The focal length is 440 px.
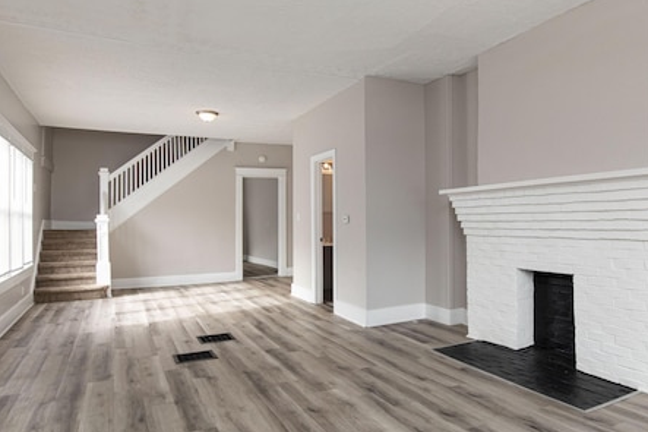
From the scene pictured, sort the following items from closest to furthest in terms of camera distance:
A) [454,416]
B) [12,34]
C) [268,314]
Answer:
[454,416] < [12,34] < [268,314]

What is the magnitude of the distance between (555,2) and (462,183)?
2.01m

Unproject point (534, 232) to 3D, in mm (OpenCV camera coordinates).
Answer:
(1720, 132, 3541)

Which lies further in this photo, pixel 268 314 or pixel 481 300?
pixel 268 314

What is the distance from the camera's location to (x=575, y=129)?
3262 millimetres

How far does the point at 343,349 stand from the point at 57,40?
12.0 feet

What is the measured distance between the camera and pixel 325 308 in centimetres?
581

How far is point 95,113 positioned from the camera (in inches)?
253

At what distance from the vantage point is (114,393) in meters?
3.05

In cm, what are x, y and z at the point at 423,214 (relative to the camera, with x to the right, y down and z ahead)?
(116, -2, 510)

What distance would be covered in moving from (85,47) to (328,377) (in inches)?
140

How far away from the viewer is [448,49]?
13.3ft

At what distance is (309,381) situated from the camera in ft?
10.5

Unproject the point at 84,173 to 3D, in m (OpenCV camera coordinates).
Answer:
(-4.76, -0.84, 8.95)

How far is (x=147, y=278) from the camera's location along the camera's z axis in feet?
26.3

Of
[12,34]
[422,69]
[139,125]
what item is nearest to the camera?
[12,34]

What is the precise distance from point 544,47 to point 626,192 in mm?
1416

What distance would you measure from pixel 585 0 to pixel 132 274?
7621 mm

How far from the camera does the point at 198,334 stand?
4.61 meters

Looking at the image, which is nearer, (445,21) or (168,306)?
(445,21)

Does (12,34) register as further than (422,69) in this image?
No

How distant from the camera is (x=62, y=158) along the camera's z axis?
8.78m

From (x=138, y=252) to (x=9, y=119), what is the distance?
11.2 ft
